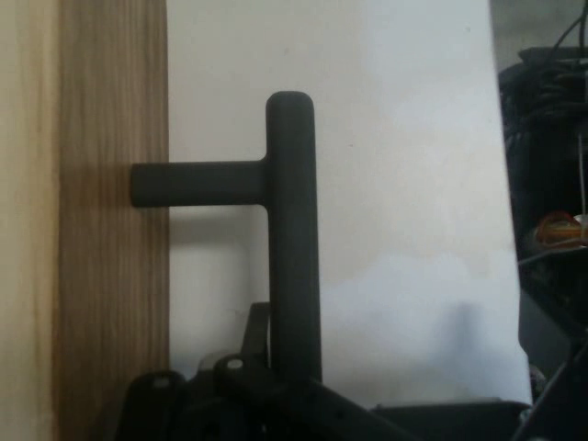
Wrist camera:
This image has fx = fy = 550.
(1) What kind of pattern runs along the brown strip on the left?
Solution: streaky wood grain
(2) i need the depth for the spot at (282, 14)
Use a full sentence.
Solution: Judging by eye, the spot at (282, 14) is 236 millimetres from the camera.
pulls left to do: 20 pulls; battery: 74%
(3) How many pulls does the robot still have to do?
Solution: 20 pulls
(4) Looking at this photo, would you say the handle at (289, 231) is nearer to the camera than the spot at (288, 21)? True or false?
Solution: True.
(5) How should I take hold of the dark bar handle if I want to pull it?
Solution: Close your grip around the long bar and pull steadily without twisting it.
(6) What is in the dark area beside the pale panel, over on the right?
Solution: a tangle of black cables
